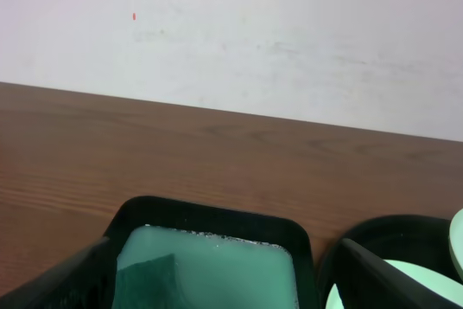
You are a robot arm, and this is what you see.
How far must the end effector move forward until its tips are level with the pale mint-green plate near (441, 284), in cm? 11.5 cm.
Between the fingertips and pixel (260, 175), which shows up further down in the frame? The fingertips.
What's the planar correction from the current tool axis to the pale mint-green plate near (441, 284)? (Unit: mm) Right 208 mm, down 158 mm.
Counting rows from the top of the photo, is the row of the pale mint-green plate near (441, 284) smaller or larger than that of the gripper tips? Larger.
